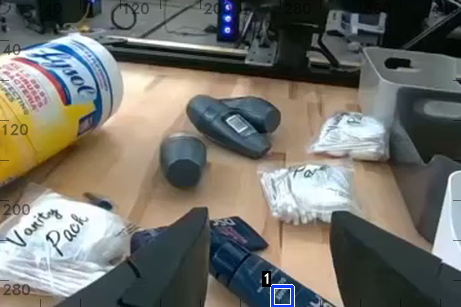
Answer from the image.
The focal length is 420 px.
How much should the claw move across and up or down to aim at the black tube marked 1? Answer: right by 2.1 cm, down by 12.3 cm
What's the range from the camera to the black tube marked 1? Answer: approximately 26.8 cm
